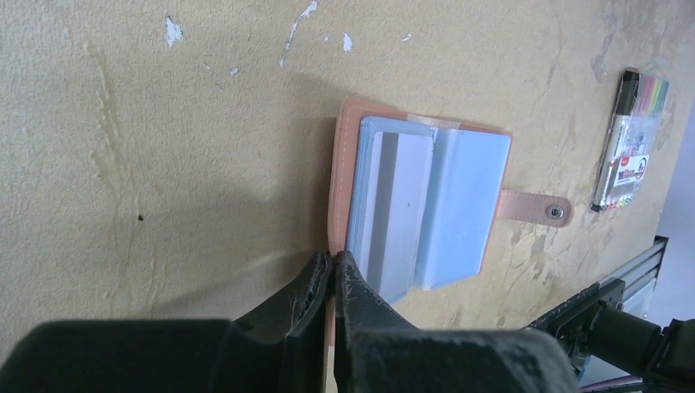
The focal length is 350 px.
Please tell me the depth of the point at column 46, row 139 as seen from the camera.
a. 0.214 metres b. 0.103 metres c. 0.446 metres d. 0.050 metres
b
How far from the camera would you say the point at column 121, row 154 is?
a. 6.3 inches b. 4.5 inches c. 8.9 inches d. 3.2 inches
b
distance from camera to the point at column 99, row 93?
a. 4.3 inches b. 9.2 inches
a
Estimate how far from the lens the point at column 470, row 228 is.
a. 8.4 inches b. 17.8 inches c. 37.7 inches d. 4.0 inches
a
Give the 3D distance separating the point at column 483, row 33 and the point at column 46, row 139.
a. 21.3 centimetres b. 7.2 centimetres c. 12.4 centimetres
a
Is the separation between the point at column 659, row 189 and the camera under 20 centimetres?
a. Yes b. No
b
